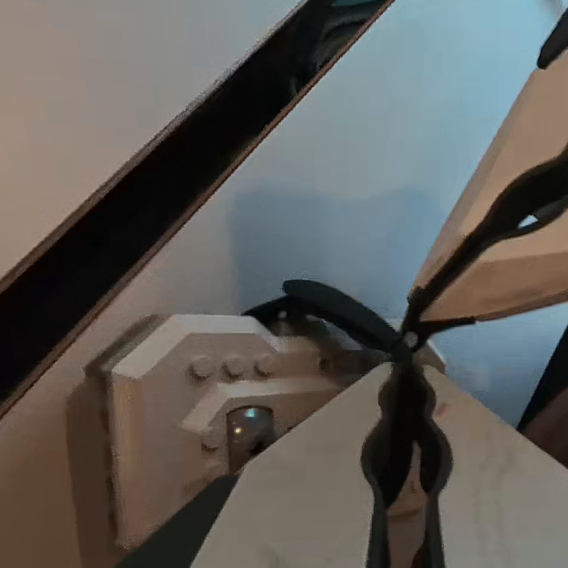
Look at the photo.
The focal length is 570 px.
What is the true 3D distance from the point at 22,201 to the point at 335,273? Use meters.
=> Best guess: 0.093 m.
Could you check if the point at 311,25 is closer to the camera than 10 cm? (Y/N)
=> N
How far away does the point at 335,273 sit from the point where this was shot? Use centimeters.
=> Close to 21.0 cm.
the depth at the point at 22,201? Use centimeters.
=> About 17.0 cm from the camera.
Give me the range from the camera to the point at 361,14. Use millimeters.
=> I'd say 250 mm.
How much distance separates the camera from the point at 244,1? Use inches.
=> 8.5 in, roughly.
